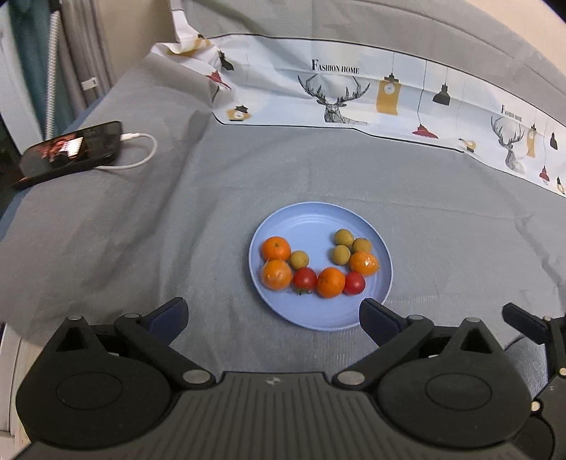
The surface at (401,35) appears at a camera distance of 44.9 cm.
Of the surface at (317,107) and the surface at (478,279), the lower depth value goes to the surface at (478,279).
The range from the camera to the surface at (205,162) is 46.1 cm.
From the viewpoint of this photo, the surface at (440,297) is 32.7 cm away.
From the look of it, the surface at (148,247) is 31.3 cm from the camera.
The surface at (341,349) sits 28.9 cm from the camera.
